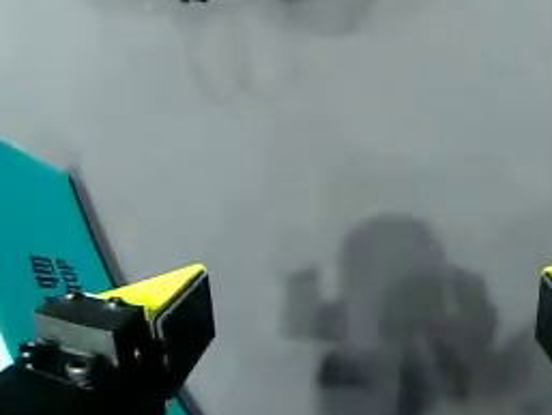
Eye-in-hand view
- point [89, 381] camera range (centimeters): 6.9
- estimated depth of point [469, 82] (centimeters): 29.8
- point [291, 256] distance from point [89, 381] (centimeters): 23.6
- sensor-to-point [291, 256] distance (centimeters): 30.1
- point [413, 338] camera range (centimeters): 27.9
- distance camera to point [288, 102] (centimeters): 31.8
